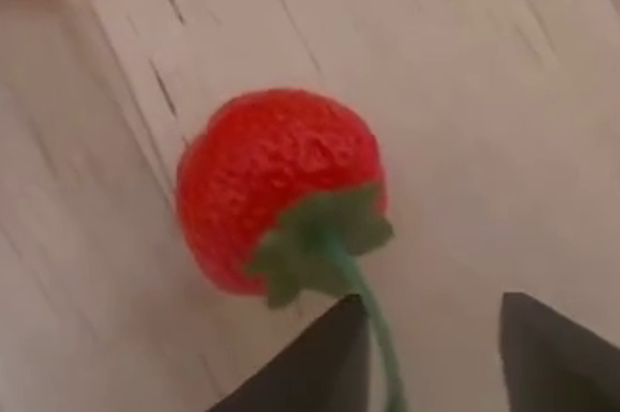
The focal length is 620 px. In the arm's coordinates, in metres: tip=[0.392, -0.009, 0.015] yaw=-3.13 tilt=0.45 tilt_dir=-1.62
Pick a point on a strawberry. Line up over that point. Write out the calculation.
Strawberry: pixel (280, 188)
Going straight down, the gripper lands at: (429, 301)
Error right in the image ≈ -0.028 m
Error up in the image ≈ 0.020 m
Image right, in the arm's axes = (cos(yaw), sin(yaw)) = (cos(-3.13), sin(-3.13)) = (-1.000, -0.012)
Image up, in the arm's axes = (-sin(yaw), cos(yaw)) = (0.012, -1.000)
Move = error right * image right + error up * image up = -0.028 * (-1.000, -0.012) + 0.020 * (0.012, -1.000) = (0.028, -0.020) m
New position = tip + move = (0.392, -0.009) + (0.028, -0.020) = (0.420, -0.029) m
Length of the move = sqrt(0.028^2 + (-0.020)^2) = 0.034 m
Lined up before the move (within 0.02 m)? 0.034 >= 0.02, so no
